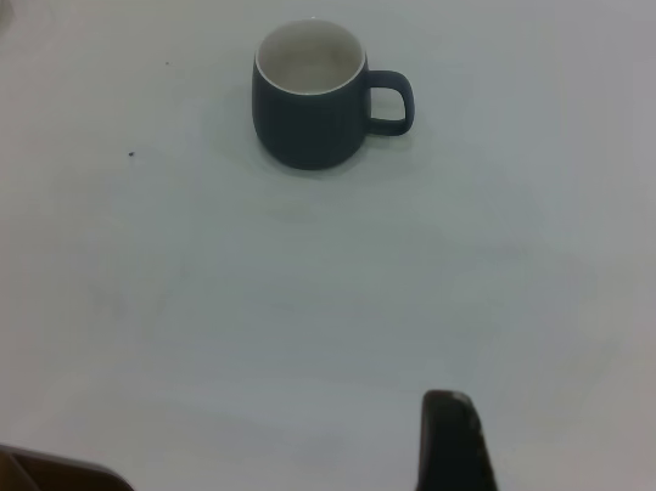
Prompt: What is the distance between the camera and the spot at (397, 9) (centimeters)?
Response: 69.2cm

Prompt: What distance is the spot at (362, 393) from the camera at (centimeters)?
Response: 49.5cm

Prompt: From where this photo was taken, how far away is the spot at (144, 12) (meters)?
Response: 0.694m

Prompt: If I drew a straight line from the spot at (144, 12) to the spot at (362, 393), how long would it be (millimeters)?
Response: 422mm

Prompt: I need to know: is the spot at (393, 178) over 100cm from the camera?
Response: no

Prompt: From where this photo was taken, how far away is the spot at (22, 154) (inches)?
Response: 23.9in

